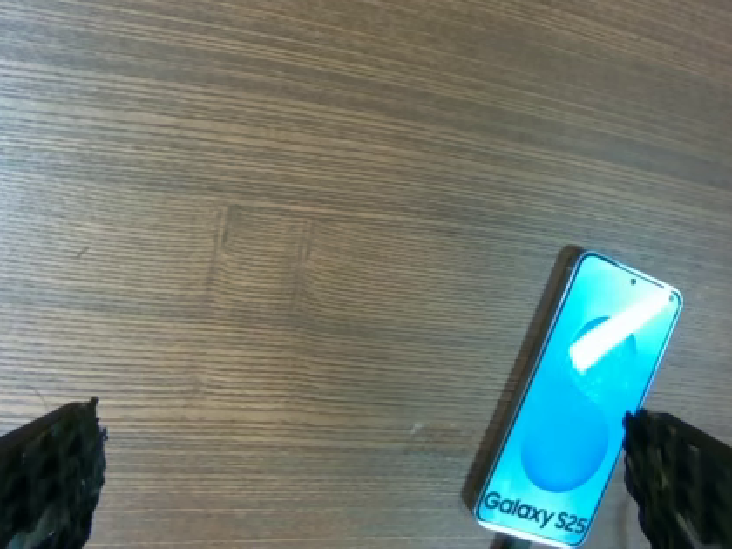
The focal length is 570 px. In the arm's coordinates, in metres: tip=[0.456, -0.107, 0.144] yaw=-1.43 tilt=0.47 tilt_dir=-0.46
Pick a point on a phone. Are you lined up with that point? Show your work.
Phone: at (616, 312)
Where the gripper would land: (273, 287)
Offset right in the picture: about 0.171 m
Offset up in the picture: about -0.017 m
Picture right, in the arm's axes = (cos(yaw), sin(yaw)) = (cos(-1.43), sin(-1.43)) = (0.140, -0.990)
Picture up, in the arm's axes = (-sin(yaw), cos(yaw)) = (0.990, 0.140)
Move = offset right * picture right + offset up * picture up = 0.171 * (0.140, -0.990) + (-0.017) * (0.990, 0.140) = (0.007, -0.172) m
New position = tip + move = (0.456, -0.107) + (0.007, -0.172) = (0.463, -0.279) m
Length of the move = sqrt(0.007^2 + (-0.172)^2) = 0.172 m
Lined up (within 0.02 m)? 0.172 >= 0.02, so no
